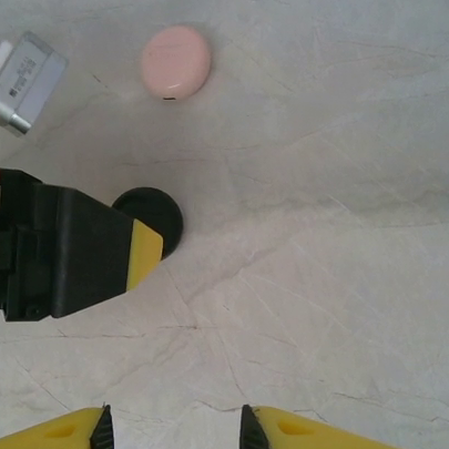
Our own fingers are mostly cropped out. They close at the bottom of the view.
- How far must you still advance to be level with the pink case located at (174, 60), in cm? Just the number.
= 24.7
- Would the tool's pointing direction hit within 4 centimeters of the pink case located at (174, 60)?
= No.
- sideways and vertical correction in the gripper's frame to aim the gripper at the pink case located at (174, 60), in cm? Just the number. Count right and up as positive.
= [0.1, 6.7]
